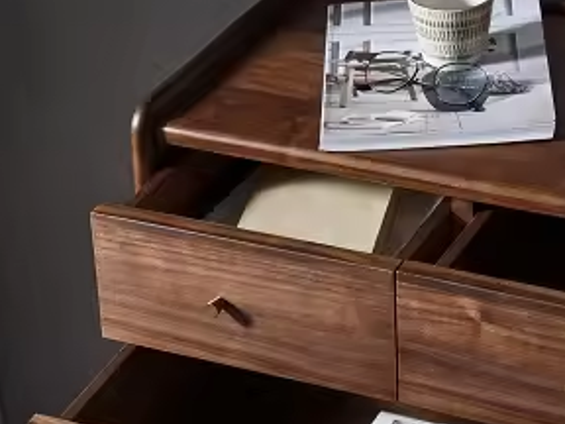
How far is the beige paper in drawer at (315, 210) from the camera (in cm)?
289.8
